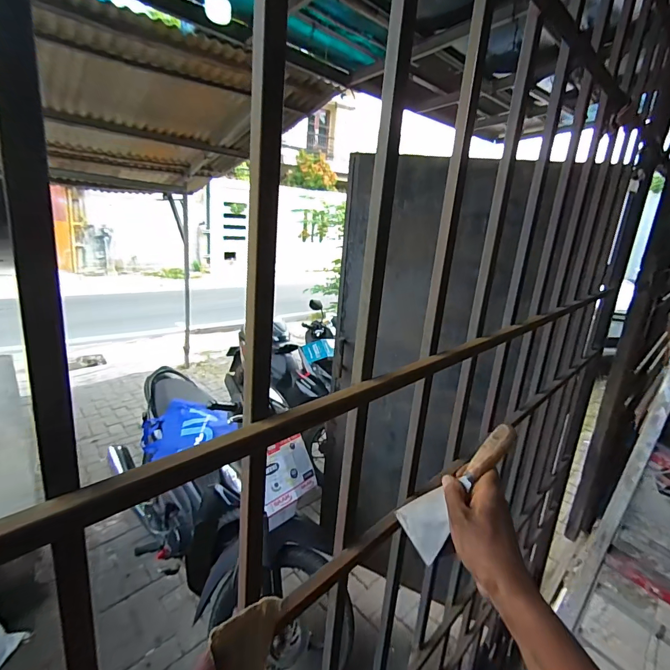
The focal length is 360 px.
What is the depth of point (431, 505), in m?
0.418
